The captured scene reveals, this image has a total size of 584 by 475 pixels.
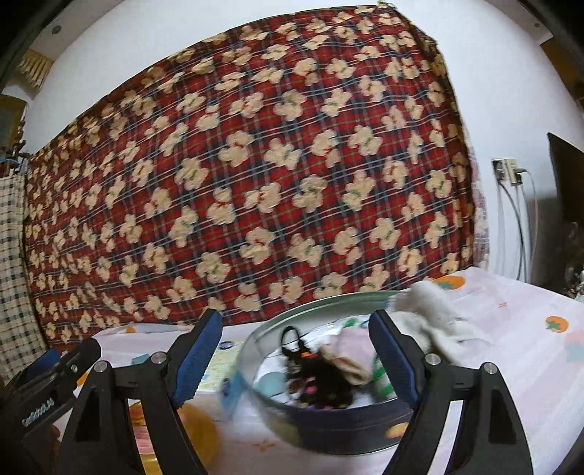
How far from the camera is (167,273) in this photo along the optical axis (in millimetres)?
455

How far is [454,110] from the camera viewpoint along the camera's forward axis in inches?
15.24

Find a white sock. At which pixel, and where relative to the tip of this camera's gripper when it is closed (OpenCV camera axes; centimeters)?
[434, 314], offset (13.5, 2.4, 5.3)

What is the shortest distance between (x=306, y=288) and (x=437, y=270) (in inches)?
13.33

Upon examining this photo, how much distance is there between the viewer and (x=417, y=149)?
45.2 cm

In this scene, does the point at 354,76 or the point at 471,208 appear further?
the point at 471,208

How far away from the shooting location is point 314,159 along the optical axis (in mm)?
421

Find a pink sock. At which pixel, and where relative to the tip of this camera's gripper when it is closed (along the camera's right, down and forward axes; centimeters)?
(352, 346), offset (5.4, 5.4, 6.6)

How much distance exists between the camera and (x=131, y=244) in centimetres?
43.9

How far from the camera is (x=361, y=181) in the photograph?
439 millimetres

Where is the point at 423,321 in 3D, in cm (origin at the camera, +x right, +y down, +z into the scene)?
(12.4, 6.7, 18.3)

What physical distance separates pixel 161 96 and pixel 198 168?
0.27 meters

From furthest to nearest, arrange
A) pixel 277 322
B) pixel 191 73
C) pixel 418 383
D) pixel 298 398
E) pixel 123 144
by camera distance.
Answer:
pixel 123 144, pixel 191 73, pixel 277 322, pixel 298 398, pixel 418 383

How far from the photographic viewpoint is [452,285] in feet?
1.39

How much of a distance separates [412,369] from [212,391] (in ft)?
0.67

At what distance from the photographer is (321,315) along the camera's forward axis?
14.93 inches

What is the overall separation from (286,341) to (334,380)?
0.572 feet

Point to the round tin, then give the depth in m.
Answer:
(328, 428), 0.128 m

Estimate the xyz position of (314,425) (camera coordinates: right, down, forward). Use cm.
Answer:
(1.5, 13.1, 13.2)

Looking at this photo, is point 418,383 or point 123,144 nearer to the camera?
point 418,383
